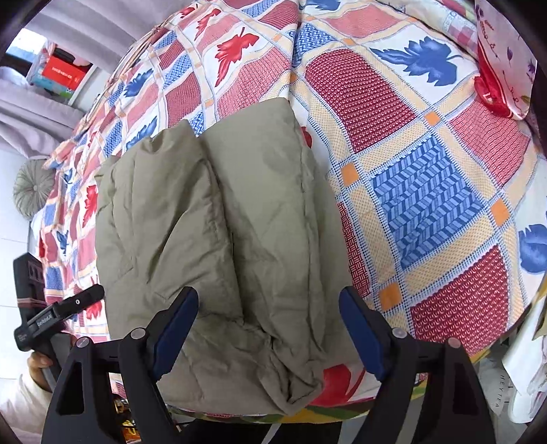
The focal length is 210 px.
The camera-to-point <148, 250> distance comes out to 14 cm.
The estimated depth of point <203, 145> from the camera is 17 cm.
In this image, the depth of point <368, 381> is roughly 13 cm.
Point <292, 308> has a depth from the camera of 12 cm.
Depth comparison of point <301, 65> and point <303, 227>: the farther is point <301, 65>.
